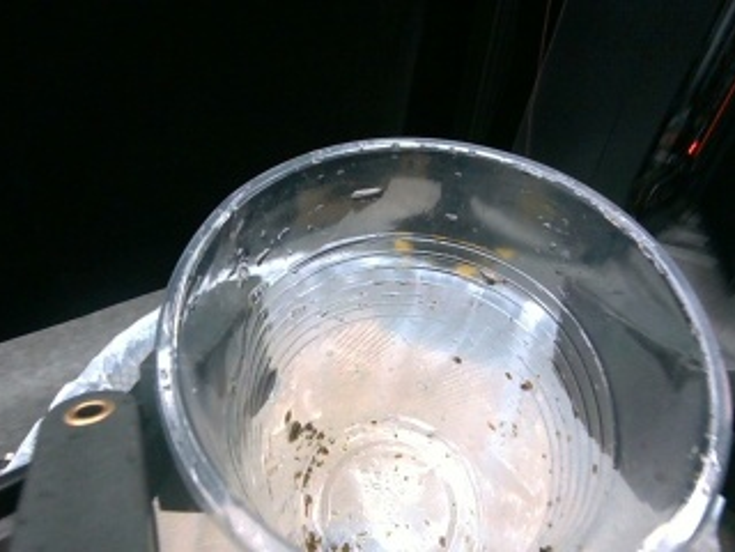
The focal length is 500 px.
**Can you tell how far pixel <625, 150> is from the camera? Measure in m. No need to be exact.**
1.49

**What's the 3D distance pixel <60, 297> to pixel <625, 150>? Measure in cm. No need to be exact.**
156

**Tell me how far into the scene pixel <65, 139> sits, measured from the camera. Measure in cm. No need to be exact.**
92

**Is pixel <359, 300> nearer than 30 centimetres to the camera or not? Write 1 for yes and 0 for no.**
1

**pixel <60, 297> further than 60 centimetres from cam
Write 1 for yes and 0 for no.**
1

